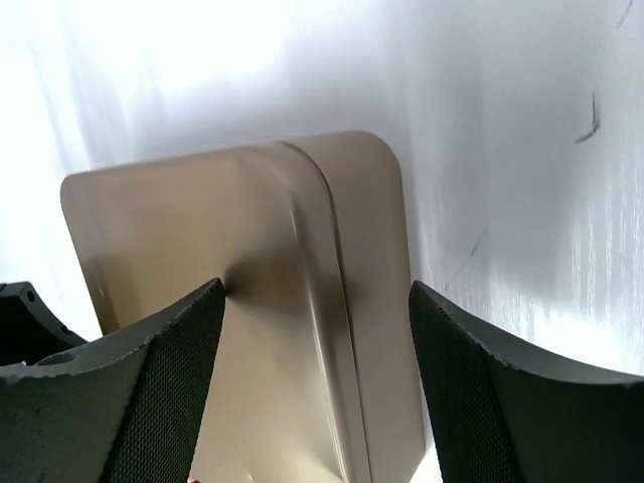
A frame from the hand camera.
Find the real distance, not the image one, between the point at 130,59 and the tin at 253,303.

Around 20.3 cm

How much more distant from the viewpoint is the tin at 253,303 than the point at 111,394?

Around 7.1 cm

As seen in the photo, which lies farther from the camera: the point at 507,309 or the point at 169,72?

The point at 169,72

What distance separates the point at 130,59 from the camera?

Around 25.2 cm

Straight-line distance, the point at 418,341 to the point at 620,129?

Around 9.3 cm

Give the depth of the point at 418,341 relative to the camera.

Around 13.8 cm

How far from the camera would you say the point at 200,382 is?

Around 12.0 cm

